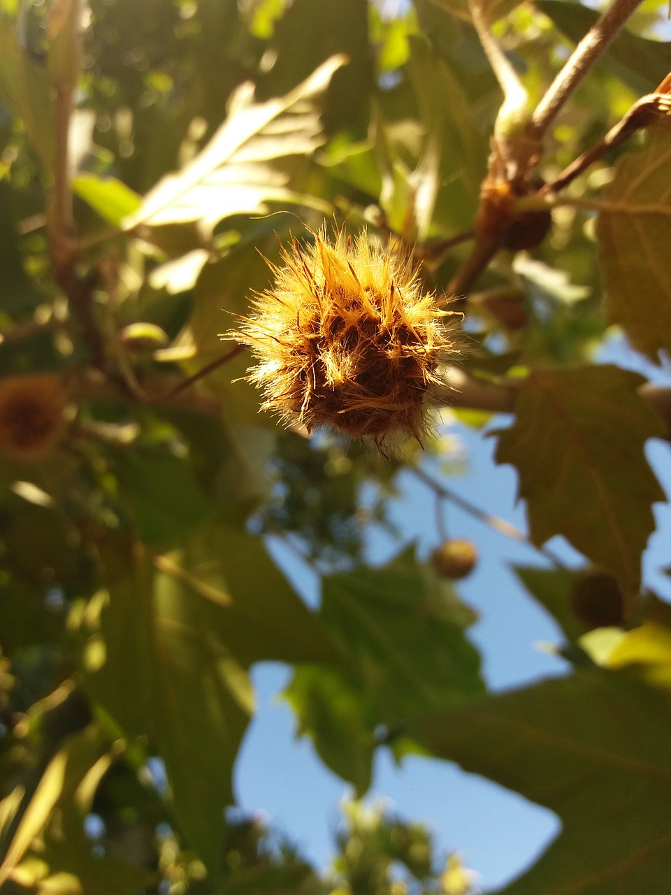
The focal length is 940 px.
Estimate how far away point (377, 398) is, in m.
0.172
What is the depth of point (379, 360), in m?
0.173
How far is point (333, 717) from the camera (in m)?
0.424
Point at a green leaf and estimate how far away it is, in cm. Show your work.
Location: (198, 661)
Edge pixels: (191, 844), (214, 527)
Size in pixels = √((214 − 191)² + (844 − 527)²) = 318 px
True size ≈ 11.1 cm
Depth = focal length × true size ÷ size in pixels = 940 × 11.1 ÷ 318 = 32.8 cm
